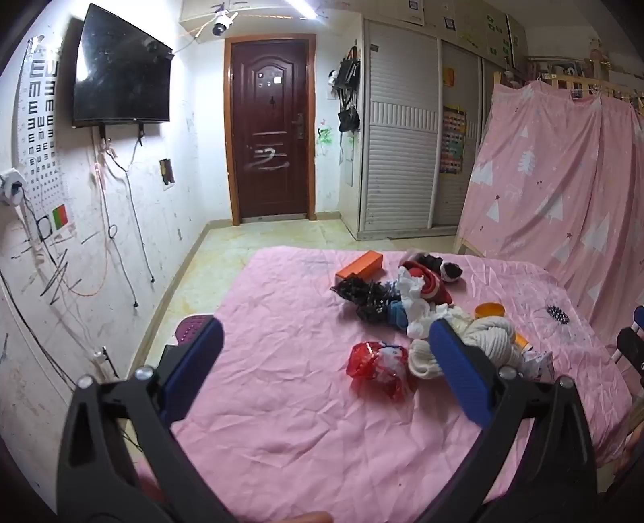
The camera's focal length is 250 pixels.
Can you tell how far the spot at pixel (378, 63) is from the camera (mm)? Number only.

1531

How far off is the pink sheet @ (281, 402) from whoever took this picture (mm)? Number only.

186

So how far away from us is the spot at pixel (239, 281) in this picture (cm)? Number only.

35.0

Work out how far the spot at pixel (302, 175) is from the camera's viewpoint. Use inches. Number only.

98.9

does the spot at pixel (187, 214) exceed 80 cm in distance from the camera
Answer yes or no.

yes

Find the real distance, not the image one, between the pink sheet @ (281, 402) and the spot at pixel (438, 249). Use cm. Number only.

223.4

